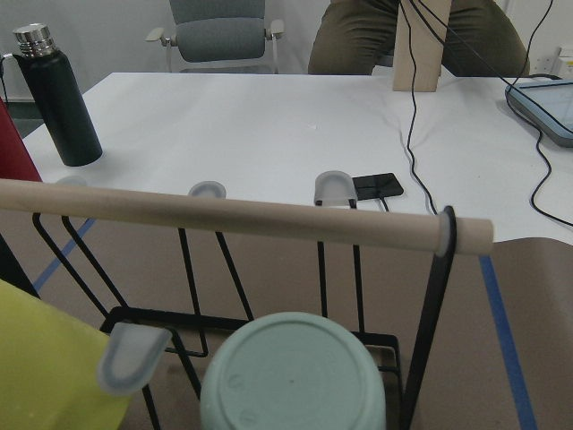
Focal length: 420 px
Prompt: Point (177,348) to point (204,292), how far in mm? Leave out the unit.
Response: 208

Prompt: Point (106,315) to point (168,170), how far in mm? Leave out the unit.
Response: 452

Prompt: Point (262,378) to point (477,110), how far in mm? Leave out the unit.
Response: 842

